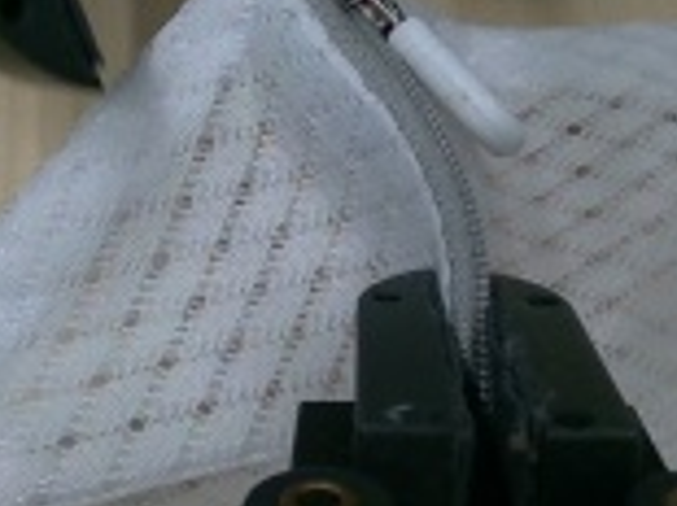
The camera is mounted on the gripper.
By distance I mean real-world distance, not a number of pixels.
The distance of the spot at column 146, row 106 from the spot at column 15, row 320 is about 3.2 centimetres.
As far as I can tell, the spot at column 517, row 451 is 7.4 centimetres from the camera.
The spot at column 325, row 211 lies at roughly 11.4 centimetres from the camera.
In the real scene, the spot at column 517, row 451 and the spot at column 286, row 364 are separated by 4.0 centimetres, point to point.
Of the spot at column 508, row 490 and the spot at column 146, row 106, the more distant from the viewpoint is the spot at column 146, row 106.
Going straight from the spot at column 508, row 490 to the spot at column 15, row 58 covers 8.1 centimetres.
The distance between the lens and the spot at column 286, row 364 is 10.9 centimetres.
